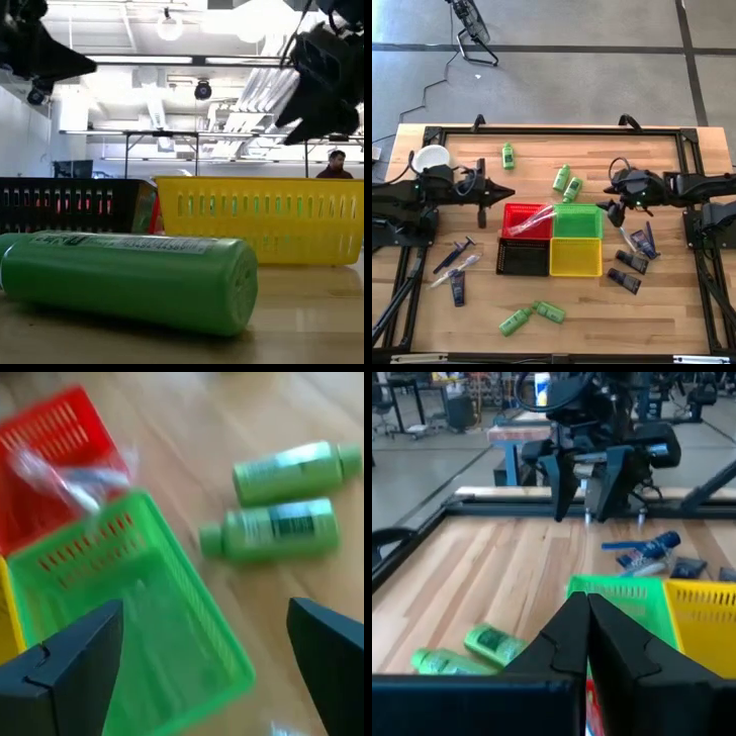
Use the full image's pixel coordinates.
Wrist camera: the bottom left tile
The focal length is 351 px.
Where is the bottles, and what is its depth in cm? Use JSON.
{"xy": [285, 512], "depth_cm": 25.2}
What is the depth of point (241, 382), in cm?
36.8
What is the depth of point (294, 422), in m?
0.326
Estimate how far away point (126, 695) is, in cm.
23.8
